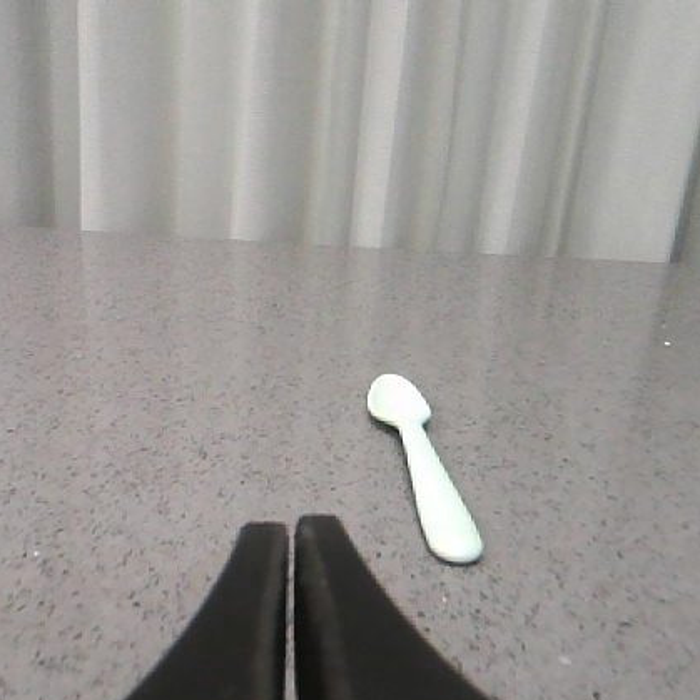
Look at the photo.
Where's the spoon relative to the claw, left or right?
Right.
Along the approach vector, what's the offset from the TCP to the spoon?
About 11.4 inches, forward only.
